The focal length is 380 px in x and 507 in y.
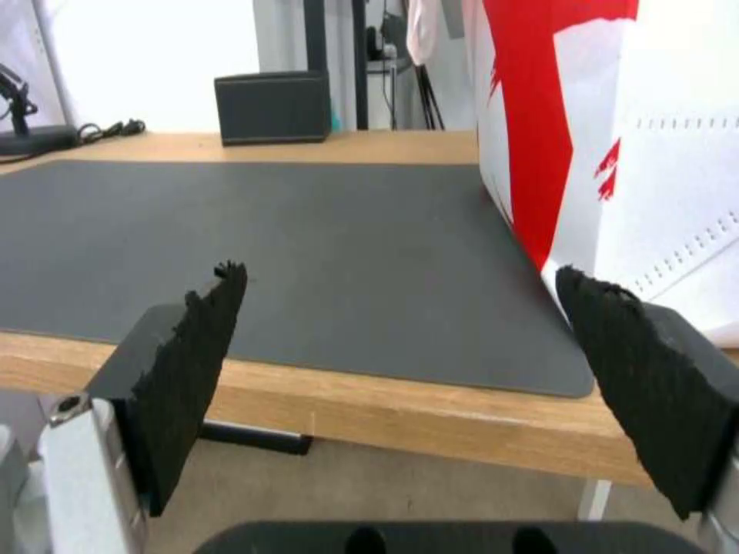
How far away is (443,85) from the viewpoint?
2.85 m

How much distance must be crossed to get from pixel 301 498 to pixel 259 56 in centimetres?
91.6

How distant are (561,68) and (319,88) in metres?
0.56

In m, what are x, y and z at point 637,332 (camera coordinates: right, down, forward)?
(0.066, 0.010, 0.094)

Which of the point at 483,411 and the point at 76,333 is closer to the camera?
the point at 483,411

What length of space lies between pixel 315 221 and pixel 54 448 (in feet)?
1.07

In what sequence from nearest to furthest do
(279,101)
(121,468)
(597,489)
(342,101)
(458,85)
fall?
(121,468), (279,101), (597,489), (342,101), (458,85)

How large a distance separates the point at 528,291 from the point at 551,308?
2.0 cm

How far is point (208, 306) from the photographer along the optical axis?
4.31 inches

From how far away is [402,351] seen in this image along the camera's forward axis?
22.0 cm

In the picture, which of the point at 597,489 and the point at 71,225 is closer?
the point at 71,225

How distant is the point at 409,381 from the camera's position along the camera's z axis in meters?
0.20

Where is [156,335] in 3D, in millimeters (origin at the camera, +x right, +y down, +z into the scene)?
(-53, 10, 92)

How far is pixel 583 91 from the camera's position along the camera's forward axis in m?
0.19

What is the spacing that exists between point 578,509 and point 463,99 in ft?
7.71

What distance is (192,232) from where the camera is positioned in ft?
1.25

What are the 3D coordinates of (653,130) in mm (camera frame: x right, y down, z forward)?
(136, -55, 182)

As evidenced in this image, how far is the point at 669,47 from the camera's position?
17.1cm

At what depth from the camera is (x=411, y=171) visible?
20.46 inches

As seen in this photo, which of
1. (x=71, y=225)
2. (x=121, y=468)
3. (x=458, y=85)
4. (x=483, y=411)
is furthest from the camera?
(x=458, y=85)

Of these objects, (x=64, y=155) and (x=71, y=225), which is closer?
(x=71, y=225)

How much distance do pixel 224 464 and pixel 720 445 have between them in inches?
52.78

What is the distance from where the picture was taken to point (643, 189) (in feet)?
0.62
